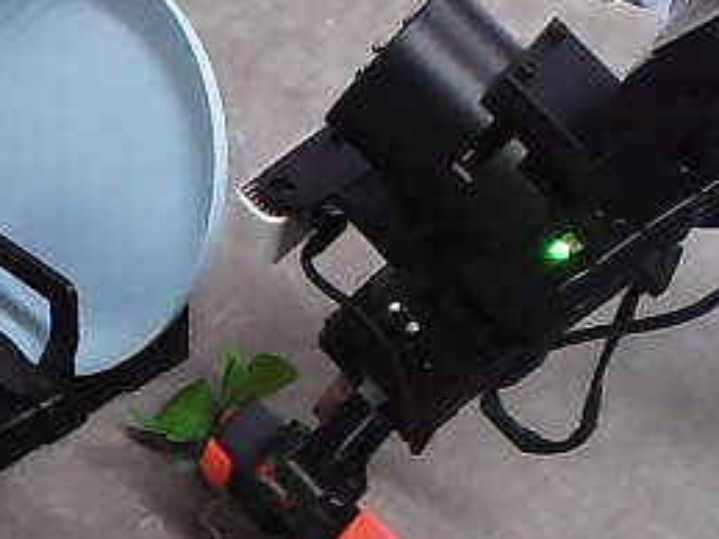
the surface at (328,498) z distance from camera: 50.9 cm
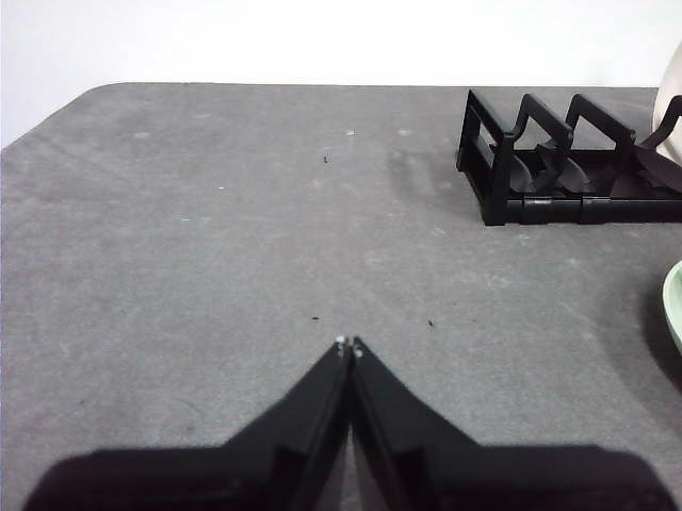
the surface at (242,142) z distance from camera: 54.3 cm
